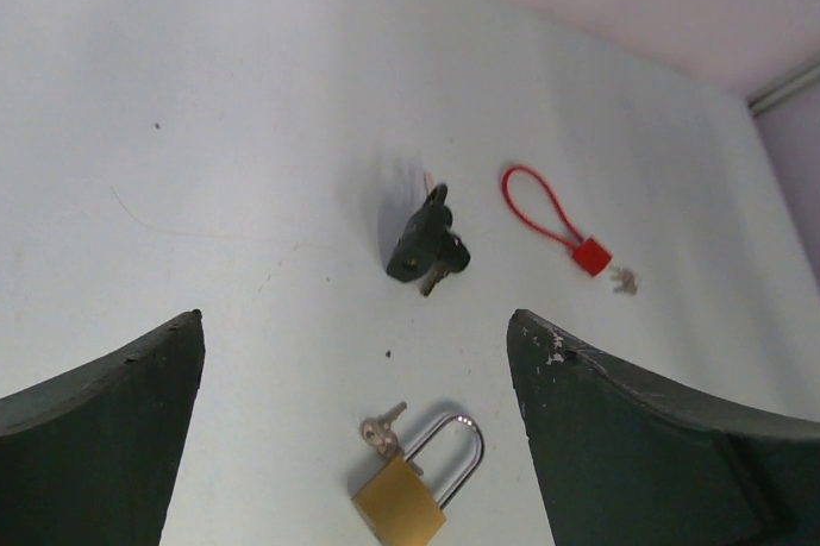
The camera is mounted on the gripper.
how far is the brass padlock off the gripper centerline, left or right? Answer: For the brass padlock: 2.6 centimeters to the right.
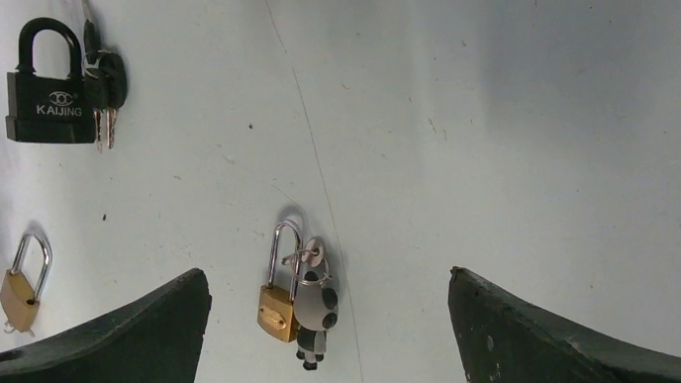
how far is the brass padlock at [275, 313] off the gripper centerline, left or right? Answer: For the brass padlock at [275, 313]: 3.2 centimeters to the left.
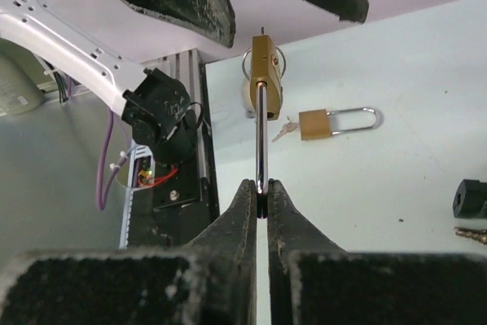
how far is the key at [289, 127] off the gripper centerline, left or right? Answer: For the key at [289, 127]: 4.0 centimeters to the right.
